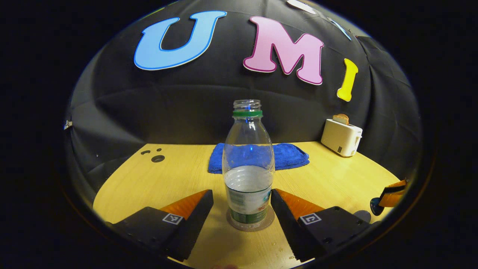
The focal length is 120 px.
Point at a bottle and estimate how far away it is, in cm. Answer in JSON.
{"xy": [248, 153], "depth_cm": 11.6}
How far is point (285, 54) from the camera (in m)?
0.324
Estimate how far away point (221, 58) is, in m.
0.321
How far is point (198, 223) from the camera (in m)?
0.083
